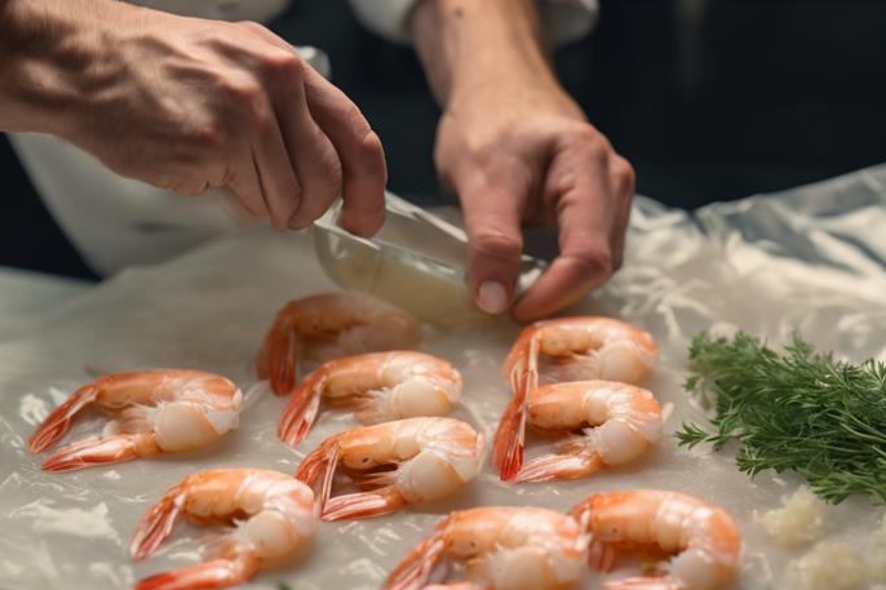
deeper object, the spot at pixel 797,522 vs the spot at pixel 523,178 = The spot at pixel 523,178
estimated depth of the spot at pixel 295,342 = 102 cm
depth to the shrimp @ 142,417 = 95 cm
the spot at pixel 412,248 z-depth = 104 cm
3D distance between the shrimp @ 142,417 and the spot at pixel 523,178 = 24 cm
